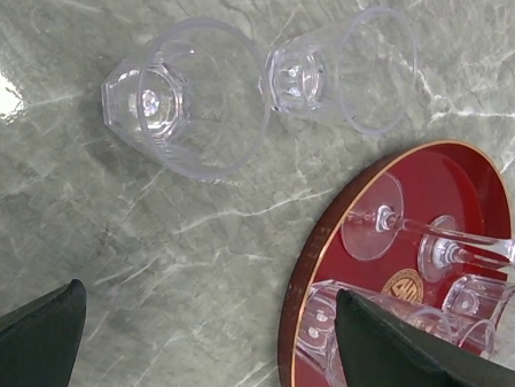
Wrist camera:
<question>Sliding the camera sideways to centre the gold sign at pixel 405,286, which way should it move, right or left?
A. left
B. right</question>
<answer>B</answer>
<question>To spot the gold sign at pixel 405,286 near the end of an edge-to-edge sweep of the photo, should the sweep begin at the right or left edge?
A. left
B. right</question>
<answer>A</answer>
